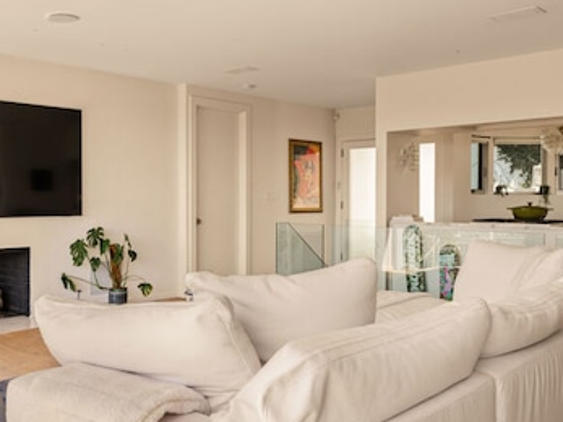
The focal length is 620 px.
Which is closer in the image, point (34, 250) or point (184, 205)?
point (34, 250)

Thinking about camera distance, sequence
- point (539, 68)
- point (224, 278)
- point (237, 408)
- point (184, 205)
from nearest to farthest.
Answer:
point (237, 408)
point (224, 278)
point (539, 68)
point (184, 205)

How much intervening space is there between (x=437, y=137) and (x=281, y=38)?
111 inches

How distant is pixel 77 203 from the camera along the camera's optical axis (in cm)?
607

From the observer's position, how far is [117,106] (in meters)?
6.46

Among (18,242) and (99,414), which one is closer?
(99,414)

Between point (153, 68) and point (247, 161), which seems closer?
point (153, 68)

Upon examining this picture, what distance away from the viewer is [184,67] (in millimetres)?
6097

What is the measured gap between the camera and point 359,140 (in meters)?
8.91

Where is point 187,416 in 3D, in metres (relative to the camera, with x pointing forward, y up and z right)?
(1.49, -0.49, -0.23)

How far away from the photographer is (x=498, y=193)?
830 centimetres

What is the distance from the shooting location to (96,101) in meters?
6.26

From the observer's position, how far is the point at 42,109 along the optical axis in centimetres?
577

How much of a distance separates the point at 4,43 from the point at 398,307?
3.84 meters

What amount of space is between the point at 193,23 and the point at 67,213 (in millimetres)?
2471

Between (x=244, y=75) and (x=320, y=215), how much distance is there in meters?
3.00

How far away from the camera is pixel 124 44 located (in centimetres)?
518

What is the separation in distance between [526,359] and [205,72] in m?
4.91

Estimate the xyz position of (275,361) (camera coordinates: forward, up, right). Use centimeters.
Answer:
(141, -34, -2)

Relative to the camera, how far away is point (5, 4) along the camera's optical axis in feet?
13.3

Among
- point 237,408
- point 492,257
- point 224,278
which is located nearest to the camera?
point 237,408

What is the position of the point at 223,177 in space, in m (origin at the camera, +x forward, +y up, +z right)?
(7.62, 0.41, -0.73)

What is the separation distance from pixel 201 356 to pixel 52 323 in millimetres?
524
